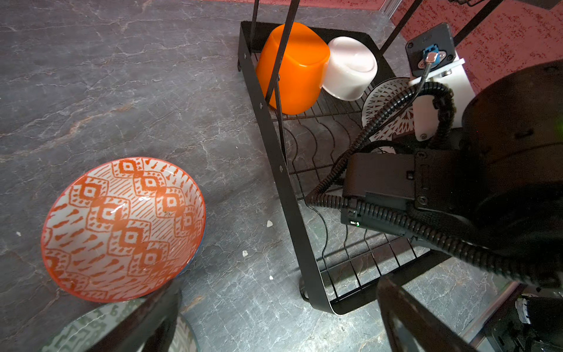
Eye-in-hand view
Question: Do the jaws appear to the right of the red-patterned bowl at [122, 228]? Reply YES or NO.
Answer: YES

Question: To put the red-patterned bowl at [122, 228] where the orange bowl at [292, 69] is, should it go right or left in the photo?
Answer: right

Question: In this photo, would you say the orange bowl at [292, 69] is down or up from the red-patterned bowl at [122, 228]?
Answer: up

